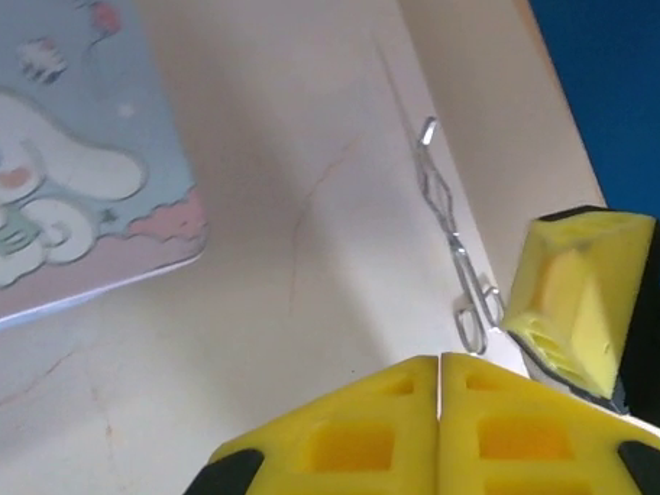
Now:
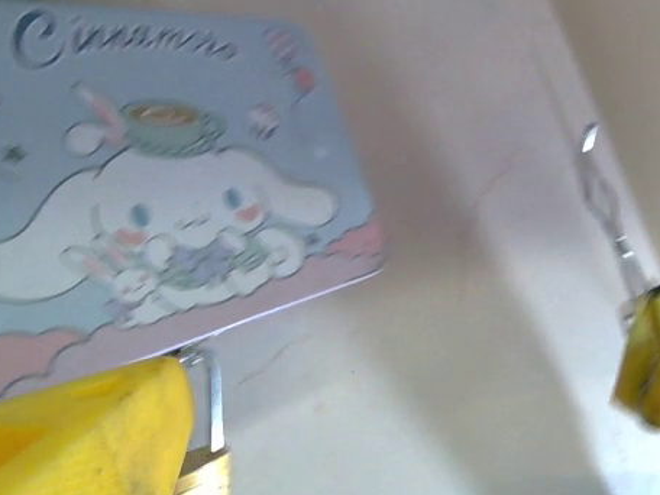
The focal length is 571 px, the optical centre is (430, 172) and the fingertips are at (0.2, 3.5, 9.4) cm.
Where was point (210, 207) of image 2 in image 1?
out of view
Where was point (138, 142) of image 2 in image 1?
out of view
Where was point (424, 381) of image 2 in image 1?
[245, 389]
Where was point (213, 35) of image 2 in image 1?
out of view
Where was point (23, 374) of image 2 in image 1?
out of view
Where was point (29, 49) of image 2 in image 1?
out of view
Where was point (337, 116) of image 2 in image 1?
[151, 69]
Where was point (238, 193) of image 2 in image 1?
out of view
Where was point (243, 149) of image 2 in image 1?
[9, 93]
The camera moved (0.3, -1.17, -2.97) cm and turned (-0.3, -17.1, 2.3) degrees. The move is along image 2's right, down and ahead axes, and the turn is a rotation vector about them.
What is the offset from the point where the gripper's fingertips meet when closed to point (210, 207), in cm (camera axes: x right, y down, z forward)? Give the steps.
Match in image 1: out of view, so can't triangulate
Depth by eye: about 21.1 cm
Right of the camera = (x - centre x) * depth / focal length = (210 - 430) * 21.1 / 571 = -8.1 cm
Down from the camera = (y - centre y) * depth / focal length = (207 - 172) * 21.1 / 571 = 1.3 cm
From the fingertips = (right, down, depth) - fingertips = (-8.1, 1.3, 21.1) - (0.2, 3.5, 9.4) = (-8.3, -2.2, 11.7) cm
Would the fingertips close on that exact spot? no
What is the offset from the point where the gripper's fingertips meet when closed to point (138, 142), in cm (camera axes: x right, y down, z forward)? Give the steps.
Match in image 1: out of view, so can't triangulate
Depth by eye: about 20.1 cm
Right of the camera = (x - centre x) * depth / focal length = (138 - 430) * 20.1 / 571 = -10.3 cm
Down from the camera = (y - centre y) * depth / focal length = (142 - 172) * 20.1 / 571 = -1.1 cm
From the fingertips = (right, down, depth) - fingertips = (-10.3, -1.1, 20.1) - (0.2, 3.5, 9.4) = (-10.5, -4.6, 10.7) cm
Would the fingertips close on that exact spot? no
